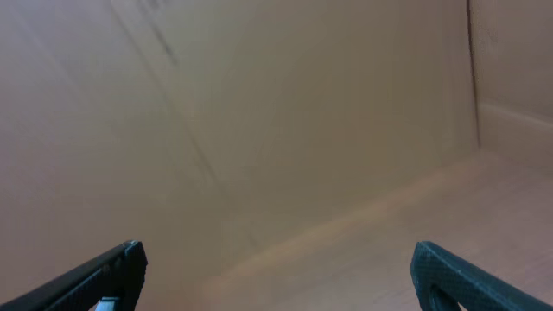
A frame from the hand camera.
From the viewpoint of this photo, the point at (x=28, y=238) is 0.515 m away.
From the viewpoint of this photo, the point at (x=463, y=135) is 0.644 m away.
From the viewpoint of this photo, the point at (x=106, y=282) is 0.076 m away.
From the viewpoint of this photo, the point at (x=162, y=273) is 0.616 m away.
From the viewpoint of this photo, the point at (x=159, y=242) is 0.581 m away.
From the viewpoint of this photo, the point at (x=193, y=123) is 0.496 m away.
